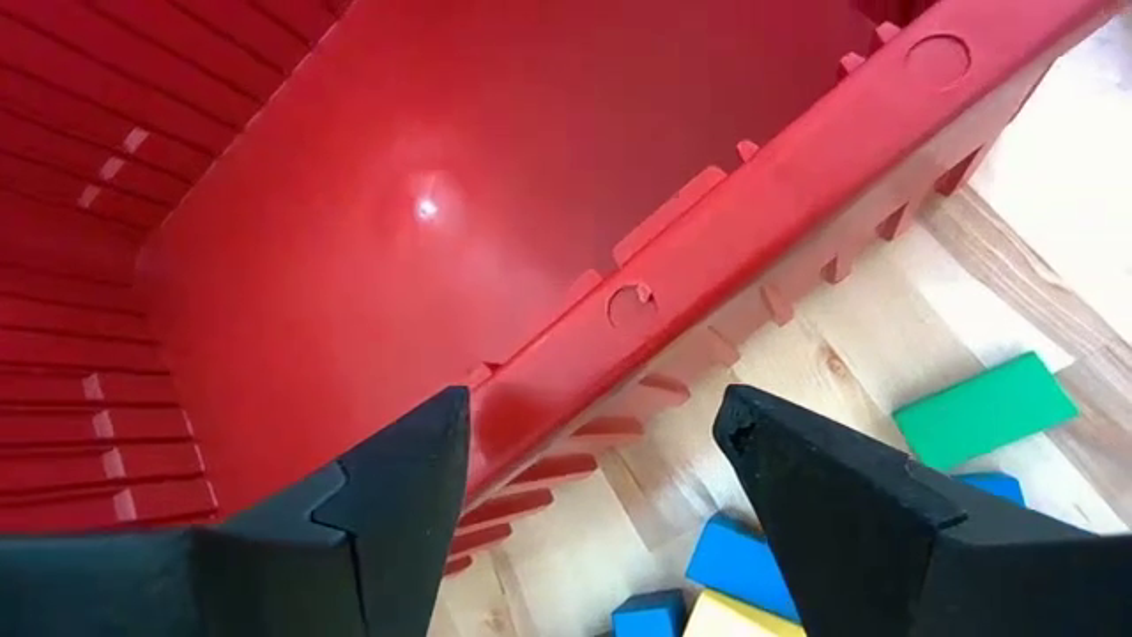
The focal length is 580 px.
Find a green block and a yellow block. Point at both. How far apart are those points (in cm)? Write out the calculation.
Green block: pixel (1003, 406), depth ≈ 24.2 cm
Yellow block: pixel (720, 611), depth ≈ 27.4 cm
Gap across the image ≈ 15.2 cm
Depth gap = 27.4 - 24.2 = 3.2 cm
Distance = √(gap across the image² + depth gap²) = √(15.2² + 3.2²) = 15.5 cm
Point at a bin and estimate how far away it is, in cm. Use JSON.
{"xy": [363, 202], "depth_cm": 36.1}
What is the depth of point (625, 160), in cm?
30.0
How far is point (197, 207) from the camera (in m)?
0.423
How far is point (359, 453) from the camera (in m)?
0.076
